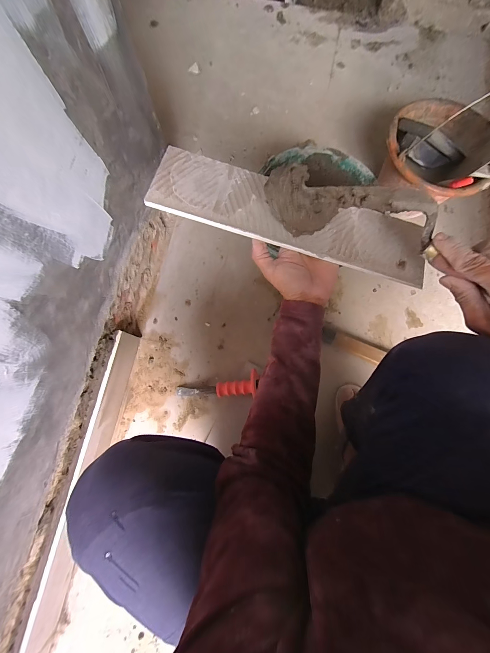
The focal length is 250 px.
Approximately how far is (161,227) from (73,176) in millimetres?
340

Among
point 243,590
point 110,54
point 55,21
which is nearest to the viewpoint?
point 243,590

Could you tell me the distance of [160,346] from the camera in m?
0.616

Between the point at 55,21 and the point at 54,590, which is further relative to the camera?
the point at 54,590

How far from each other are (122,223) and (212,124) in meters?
0.523

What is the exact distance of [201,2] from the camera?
82.0 centimetres

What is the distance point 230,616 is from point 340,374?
505mm

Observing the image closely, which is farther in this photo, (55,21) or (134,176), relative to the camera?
(134,176)

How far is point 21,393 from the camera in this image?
1.008 feet

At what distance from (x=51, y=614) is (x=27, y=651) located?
4.3 cm

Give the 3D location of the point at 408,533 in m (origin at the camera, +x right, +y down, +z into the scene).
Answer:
(0.141, 0.179, 0.219)

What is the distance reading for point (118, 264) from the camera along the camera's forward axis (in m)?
0.462

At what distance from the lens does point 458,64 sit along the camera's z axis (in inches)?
30.66

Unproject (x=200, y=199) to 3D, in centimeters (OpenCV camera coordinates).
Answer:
(-5.9, -16.7, 33.3)

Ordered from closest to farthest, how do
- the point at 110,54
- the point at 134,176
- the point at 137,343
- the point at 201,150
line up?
the point at 110,54
the point at 134,176
the point at 137,343
the point at 201,150

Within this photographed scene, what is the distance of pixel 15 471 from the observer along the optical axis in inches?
12.65

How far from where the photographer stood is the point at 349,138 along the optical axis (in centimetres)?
74.8

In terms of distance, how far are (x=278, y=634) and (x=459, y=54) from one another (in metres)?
1.378

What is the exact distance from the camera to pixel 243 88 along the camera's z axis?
2.507 ft

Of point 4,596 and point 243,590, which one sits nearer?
point 243,590

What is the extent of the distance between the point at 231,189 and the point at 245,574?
401 millimetres

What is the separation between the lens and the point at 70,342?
374 mm

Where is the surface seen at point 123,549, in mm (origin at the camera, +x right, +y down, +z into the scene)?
(-103, 188, 213)
